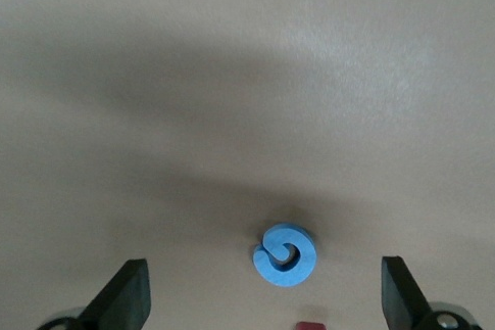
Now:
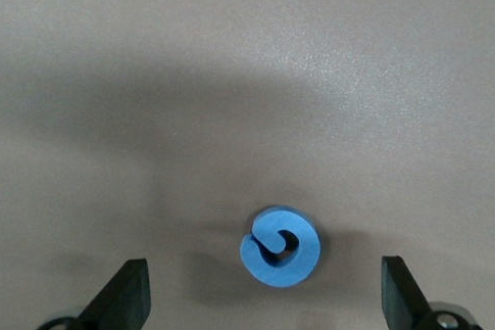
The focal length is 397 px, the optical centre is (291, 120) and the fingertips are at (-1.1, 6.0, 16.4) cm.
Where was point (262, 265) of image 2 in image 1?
[270, 269]
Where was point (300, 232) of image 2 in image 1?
[301, 245]
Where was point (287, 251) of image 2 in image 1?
[290, 259]
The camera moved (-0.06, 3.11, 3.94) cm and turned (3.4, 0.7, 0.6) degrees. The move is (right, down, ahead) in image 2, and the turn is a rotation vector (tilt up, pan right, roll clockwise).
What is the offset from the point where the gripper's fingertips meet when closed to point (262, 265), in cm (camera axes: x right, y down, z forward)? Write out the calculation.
In image 1: (270, 269)
Lens distortion: small
Without the rotation = (270, 269) rotated by (-3.4, -0.7, -0.6) degrees = (266, 297)
Disparity in y = 297 - 265 = 32 px
Pixels from centre = 297 - 120 = 177 px
Depth = (focal length * move down - pixels from centre * move ahead) / disparity = (397 * 3.11 - 177 * 3.94) / 32 = (1234.67 - 697.38) / 32 = 537.29 / 32 = 16.8 cm
Right of the camera = (x - centre x) * depth / focal length = (262 - 291) * 16.8 / 397 = -1.2 cm
Down from the camera = (y - centre y) * depth / focal length = (265 - 120) * 16.8 / 397 = 6.1 cm
Offset = (right, down, depth) - fingertips = (-1.2, 6.1, 16.8) - (-1.1, 6.0, 16.4) = (-0.1, 0.1, 0.4) cm
Would closing now pinch that exact spot? yes
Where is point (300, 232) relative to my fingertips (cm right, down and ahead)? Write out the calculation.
In image 1: (301, 245)
Lens distortion: small
Without the rotation = (301, 245) rotated by (-3.4, -0.7, -0.6) degrees = (298, 271)
Disparity in y = 271 - 232 = 39 px
Pixels from centre = 271 - 120 = 151 px
Depth = (focal length * move down - pixels from centre * move ahead) / disparity = (397 * 3.11 - 151 * 3.94) / 39 = (1234.67 - 594.94) / 39 = 639.73 / 39 = 16.4 cm
Right of the camera = (x - centre x) * depth / focal length = (300 - 291) * 16.4 / 397 = 0.4 cm
Down from the camera = (y - centre y) * depth / focal length = (232 - 120) * 16.4 / 397 = 4.6 cm
Offset = (right, down, depth) - fingertips = (0.4, 4.6, 16.4) - (-1.1, 6.0, 16.4) = (1.5, -1.4, 0.0) cm
Would closing now pinch that exact spot? maybe
